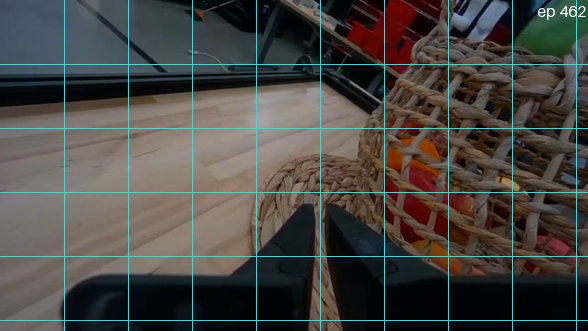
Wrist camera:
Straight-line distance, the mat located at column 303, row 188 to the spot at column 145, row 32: 318 centimetres.
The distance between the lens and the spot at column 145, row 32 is 284 centimetres.
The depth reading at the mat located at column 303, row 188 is 35 centimetres.
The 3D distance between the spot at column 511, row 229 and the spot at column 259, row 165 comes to 25 centimetres.
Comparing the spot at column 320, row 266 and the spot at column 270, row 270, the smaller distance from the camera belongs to the spot at column 270, row 270.
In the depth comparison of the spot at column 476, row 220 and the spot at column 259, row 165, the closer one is the spot at column 476, row 220.
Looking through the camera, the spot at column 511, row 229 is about 19 centimetres away.
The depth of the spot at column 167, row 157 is 30 centimetres.
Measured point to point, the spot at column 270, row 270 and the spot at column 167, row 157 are 27 centimetres apart.
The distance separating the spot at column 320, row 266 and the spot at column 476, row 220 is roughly 14 centimetres.
